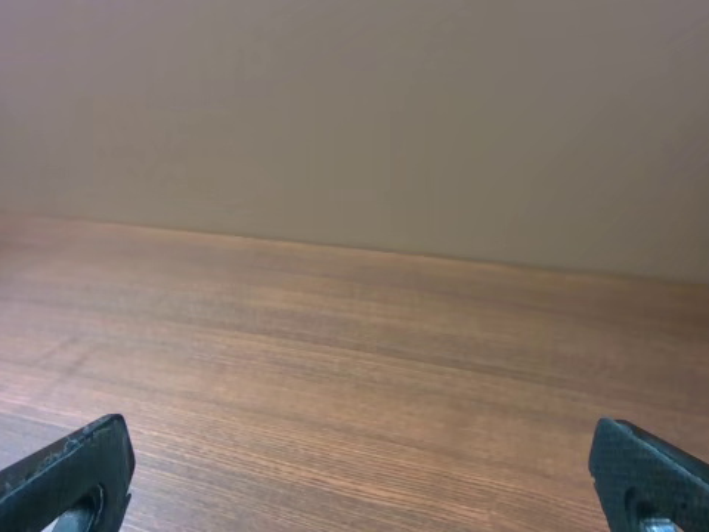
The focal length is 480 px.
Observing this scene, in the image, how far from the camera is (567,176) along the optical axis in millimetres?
529

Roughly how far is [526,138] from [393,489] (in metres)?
0.397

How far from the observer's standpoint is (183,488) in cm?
30.8

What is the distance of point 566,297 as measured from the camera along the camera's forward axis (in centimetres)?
51.3

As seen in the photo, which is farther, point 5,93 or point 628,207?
point 5,93

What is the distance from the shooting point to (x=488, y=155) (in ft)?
1.789

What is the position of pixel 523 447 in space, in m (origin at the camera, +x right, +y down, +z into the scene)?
(0.118, 0.126, 0.330)

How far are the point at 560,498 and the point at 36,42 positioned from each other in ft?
2.608

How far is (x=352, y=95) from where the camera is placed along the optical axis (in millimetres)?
559

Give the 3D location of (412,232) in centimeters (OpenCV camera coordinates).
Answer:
(7.6, -4.3, 62.0)

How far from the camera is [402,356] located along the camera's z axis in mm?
427

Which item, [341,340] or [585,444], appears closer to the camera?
[585,444]

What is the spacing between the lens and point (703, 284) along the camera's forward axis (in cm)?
53.2

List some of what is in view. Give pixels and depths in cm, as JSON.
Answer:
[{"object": "plain beige wall", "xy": [377, 120], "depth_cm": 56.5}]

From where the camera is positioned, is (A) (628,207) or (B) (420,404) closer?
(B) (420,404)

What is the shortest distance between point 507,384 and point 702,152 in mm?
331

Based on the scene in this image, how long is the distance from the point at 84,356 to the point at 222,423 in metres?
0.169

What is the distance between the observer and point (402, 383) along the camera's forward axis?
394mm
